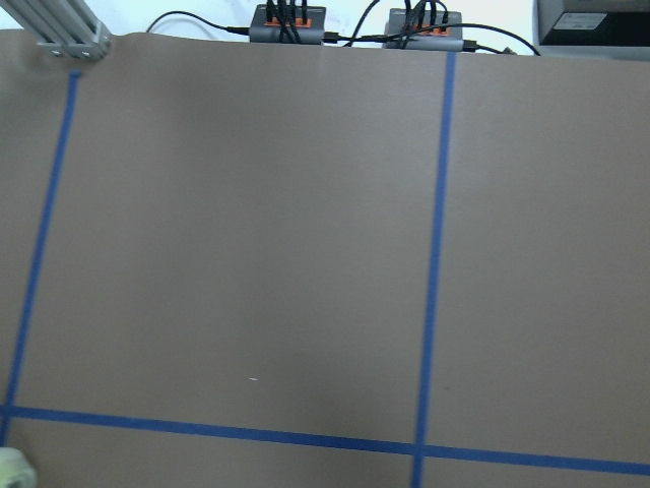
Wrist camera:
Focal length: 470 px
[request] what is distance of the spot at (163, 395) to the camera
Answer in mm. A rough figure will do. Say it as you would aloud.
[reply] four hundred forty-seven millimetres
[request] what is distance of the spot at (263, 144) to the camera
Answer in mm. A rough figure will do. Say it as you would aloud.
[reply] four hundred eighty-eight millimetres
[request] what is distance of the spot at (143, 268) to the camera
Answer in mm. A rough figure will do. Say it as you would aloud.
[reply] four hundred sixty-nine millimetres
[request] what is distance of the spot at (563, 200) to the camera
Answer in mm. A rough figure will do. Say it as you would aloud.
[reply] four hundred sixty-seven millimetres
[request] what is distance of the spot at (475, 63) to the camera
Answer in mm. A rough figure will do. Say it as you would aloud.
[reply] four hundred ninety-five millimetres
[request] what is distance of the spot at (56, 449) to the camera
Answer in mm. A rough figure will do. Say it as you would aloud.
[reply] four hundred forty-one millimetres
